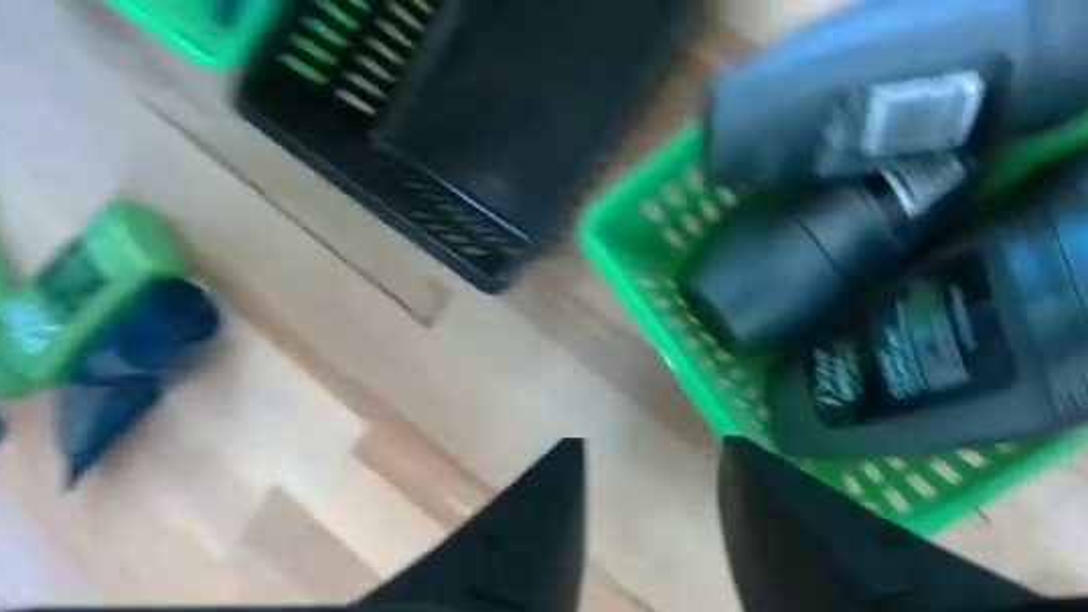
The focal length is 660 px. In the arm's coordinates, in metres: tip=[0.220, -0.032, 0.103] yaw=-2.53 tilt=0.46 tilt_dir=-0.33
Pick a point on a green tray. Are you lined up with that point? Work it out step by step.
Green tray: at (653, 219)
Spot straight below the gripper: (729, 420)
Offset right in the image ≈ -0.017 m
Offset up in the image ≈ 0.057 m
Image right, in the arm's axes = (cos(yaw), sin(yaw)) = (cos(-2.53), sin(-2.53)) = (-0.819, -0.574)
Image up, in the arm's axes = (-sin(yaw), cos(yaw)) = (0.574, -0.819)
Move = offset right × image right + offset up × image up = -0.017 × (-0.819, -0.574) + 0.057 × (0.574, -0.819) = (0.047, -0.037) m
New position = tip + move = (0.220, -0.032) + (0.047, -0.037) = (0.267, -0.069) m
Length of the move = √(0.047² + (-0.037)²) = 0.060 m
Lined up (within 0.02 m)? 0.060 ≥ 0.02, so no
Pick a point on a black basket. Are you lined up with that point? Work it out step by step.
Black basket: at (450, 102)
Spot straight below the gripper: (729, 420)
Offset right in the image ≈ -0.100 m
Offset up in the image ≈ 0.113 m
Image right, in the arm's axes = (cos(yaw), sin(yaw)) = (cos(-2.53), sin(-2.53)) = (-0.819, -0.574)
Image up, in the arm's axes = (-sin(yaw), cos(yaw)) = (0.574, -0.819)
Move = offset right × image right + offset up × image up = -0.100 × (-0.819, -0.574) + 0.113 × (0.574, -0.819) = (0.147, -0.035) m
New position = tip + move = (0.220, -0.032) + (0.147, -0.035) = (0.367, -0.067) m
Length of the move = √(0.147² + (-0.035)²) = 0.151 m
Lined up (within 0.02 m)? 0.151 ≥ 0.02, so no
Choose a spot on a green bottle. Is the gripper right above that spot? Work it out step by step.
Green bottle: at (53, 315)
Spot straight below the gripper: (729, 420)
Offset right in the image ≈ -0.256 m
Offset up in the image ≈ 0.035 m
Image right, in the arm's axes = (cos(yaw), sin(yaw)) = (cos(-2.53), sin(-2.53)) = (-0.819, -0.574)
Image up, in the arm's axes = (-sin(yaw), cos(yaw)) = (0.574, -0.819)
Move = offset right × image right + offset up × image up = -0.256 × (-0.819, -0.574) + 0.035 × (0.574, -0.819) = (0.230, 0.118) m
New position = tip + move = (0.220, -0.032) + (0.230, 0.118) = (0.450, 0.086) m
Length of the move = √(0.230² + 0.118²) = 0.259 m
Lined up (within 0.02 m)? 0.259 ≥ 0.02, so no
